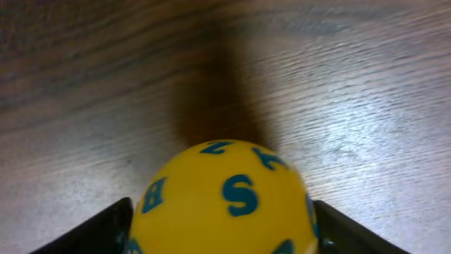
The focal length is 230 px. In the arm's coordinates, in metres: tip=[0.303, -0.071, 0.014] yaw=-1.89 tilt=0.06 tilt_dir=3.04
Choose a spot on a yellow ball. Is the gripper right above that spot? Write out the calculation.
Yellow ball: at (224, 204)
Going straight down, the gripper lands at: (222, 172)
Offset right in the image ≈ 0.001 m
Offset up in the image ≈ 0.022 m, ignoring height (the point only appears below the landing spot because of the viewpoint)
Image right, in the arm's axes = (cos(yaw), sin(yaw)) = (cos(-1.89), sin(-1.89)) = (-0.314, -0.949)
Image up, in the arm's axes = (-sin(yaw), cos(yaw)) = (0.949, -0.314)
Move = offset right × image right + offset up × image up = 0.001 × (-0.314, -0.949) + 0.022 × (0.949, -0.314) = (0.021, -0.008) m
Goal = tip + move = (0.303, -0.071) + (0.021, -0.008) = (0.324, -0.079) m
Distance to move = √(0.021² + (-0.008)²) = 0.022 m
Lined up (within 0.02 m)? 0.022 ≥ 0.02, so no
